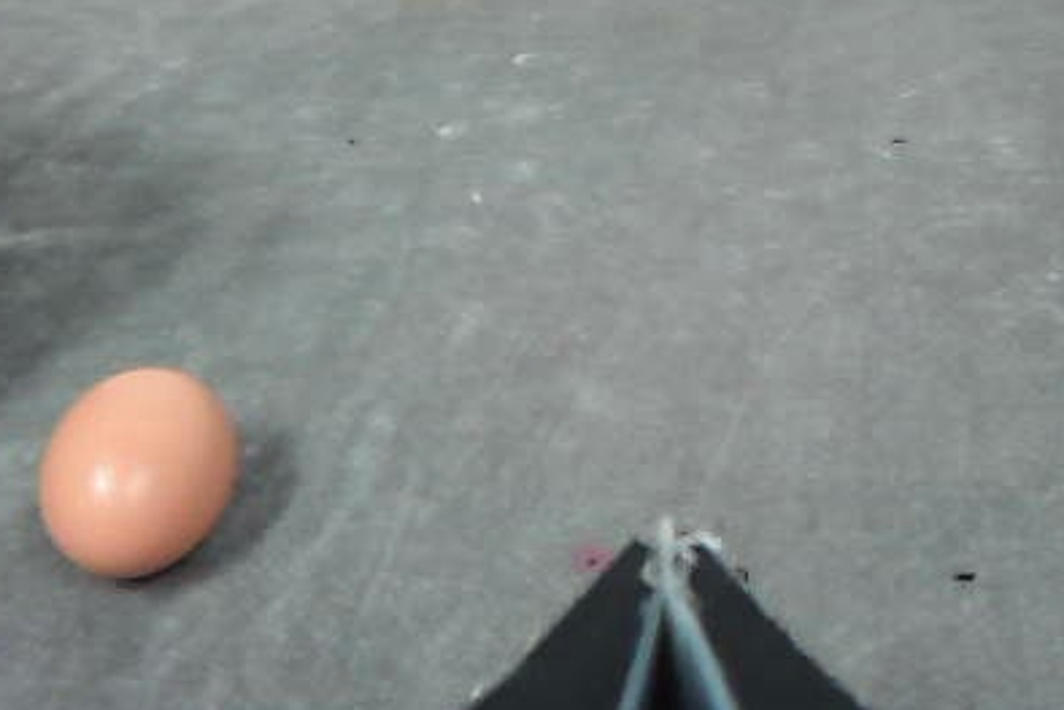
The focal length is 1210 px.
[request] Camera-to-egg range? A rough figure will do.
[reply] It's about 278mm away.
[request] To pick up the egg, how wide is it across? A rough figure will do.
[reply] That'd be about 49mm.
